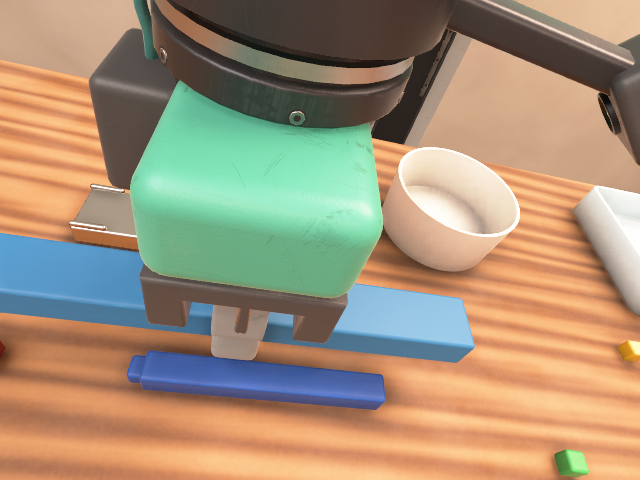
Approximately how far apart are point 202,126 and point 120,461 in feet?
0.590

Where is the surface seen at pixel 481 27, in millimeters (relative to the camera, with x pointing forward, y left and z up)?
(85, -35, 46)

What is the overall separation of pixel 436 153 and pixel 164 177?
308 mm

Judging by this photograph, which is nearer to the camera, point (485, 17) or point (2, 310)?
point (485, 17)

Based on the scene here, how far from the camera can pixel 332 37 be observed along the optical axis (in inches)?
2.63

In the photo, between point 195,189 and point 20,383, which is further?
point 20,383

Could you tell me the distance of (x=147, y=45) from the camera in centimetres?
10.0

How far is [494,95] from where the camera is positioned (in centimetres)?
154.5

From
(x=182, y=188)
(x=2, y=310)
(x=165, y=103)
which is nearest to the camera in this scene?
(x=182, y=188)

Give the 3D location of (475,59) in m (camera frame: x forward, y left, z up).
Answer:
(1.440, -0.565, 0.656)

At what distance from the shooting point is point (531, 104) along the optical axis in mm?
1573

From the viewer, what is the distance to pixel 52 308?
0.559 ft

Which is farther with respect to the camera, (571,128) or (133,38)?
(571,128)

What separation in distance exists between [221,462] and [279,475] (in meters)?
0.029

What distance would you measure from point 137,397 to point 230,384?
0.049m

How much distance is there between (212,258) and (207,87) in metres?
0.035

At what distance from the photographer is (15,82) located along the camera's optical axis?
340 millimetres

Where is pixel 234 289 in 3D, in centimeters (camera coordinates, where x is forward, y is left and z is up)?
(8.8, 1.9, -1.1)

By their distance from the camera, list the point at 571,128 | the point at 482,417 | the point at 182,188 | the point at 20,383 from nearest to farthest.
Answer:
the point at 182,188 → the point at 20,383 → the point at 482,417 → the point at 571,128

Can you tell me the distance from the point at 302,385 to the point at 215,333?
2.99 inches

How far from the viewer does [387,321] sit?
19.5 cm

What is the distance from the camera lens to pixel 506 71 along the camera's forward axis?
1472mm

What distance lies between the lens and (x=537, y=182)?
0.434 meters
